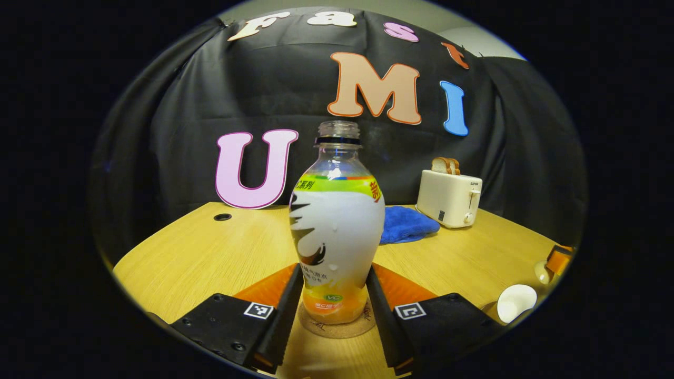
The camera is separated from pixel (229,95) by 0.418 m.
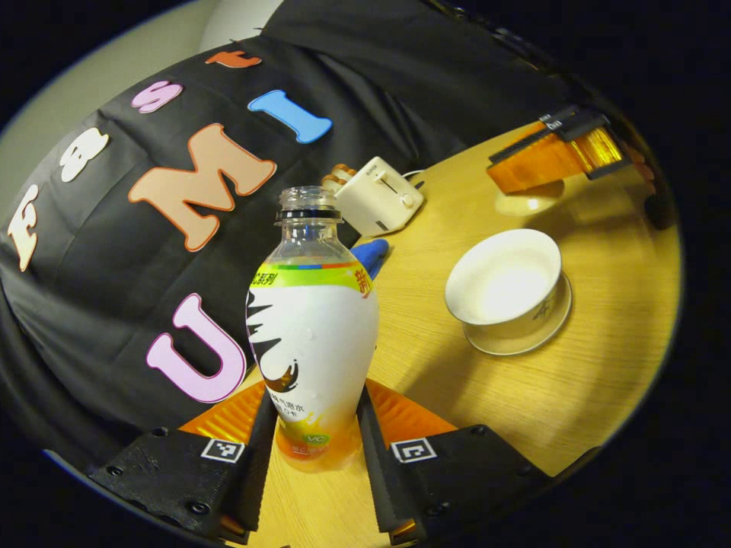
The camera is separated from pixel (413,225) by 0.498 m.
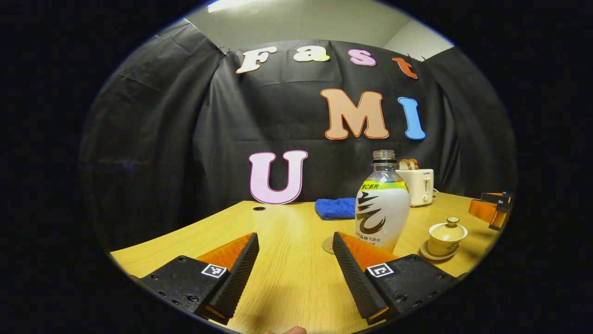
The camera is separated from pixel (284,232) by 0.362 m.
